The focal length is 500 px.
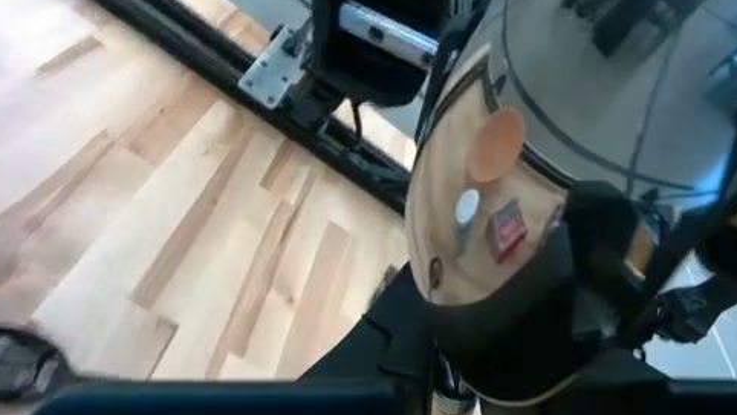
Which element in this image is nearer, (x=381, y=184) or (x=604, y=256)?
(x=604, y=256)

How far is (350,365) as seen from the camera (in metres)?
0.06

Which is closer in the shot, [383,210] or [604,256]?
[604,256]

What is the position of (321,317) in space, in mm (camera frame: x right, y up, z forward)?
(-44, -106, 490)

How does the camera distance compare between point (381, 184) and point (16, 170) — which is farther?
point (381, 184)

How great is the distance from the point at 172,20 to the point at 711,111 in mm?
628

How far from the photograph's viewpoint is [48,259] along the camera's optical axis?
371 mm

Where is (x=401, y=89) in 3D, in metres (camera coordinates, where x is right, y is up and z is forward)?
(0.012, 0.042, 0.177)

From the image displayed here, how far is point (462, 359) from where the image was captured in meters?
0.07

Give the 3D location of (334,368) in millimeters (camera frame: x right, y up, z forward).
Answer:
(-4, -20, 62)

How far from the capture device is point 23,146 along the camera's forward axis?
0.41 m

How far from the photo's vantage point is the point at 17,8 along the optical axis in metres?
0.48

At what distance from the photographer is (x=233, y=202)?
503mm

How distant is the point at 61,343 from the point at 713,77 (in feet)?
1.29

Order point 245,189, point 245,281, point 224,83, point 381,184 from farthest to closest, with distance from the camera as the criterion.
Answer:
1. point 381,184
2. point 224,83
3. point 245,189
4. point 245,281

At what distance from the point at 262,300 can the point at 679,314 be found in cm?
62.9

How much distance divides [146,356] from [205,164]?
0.666ft

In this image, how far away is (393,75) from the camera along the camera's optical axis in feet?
0.58

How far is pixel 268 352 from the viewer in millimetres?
434

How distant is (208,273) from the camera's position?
443 mm

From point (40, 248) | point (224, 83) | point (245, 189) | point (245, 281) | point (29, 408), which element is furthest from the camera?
point (224, 83)

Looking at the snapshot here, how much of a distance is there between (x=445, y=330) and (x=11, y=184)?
0.42 meters

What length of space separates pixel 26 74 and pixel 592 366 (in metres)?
0.52
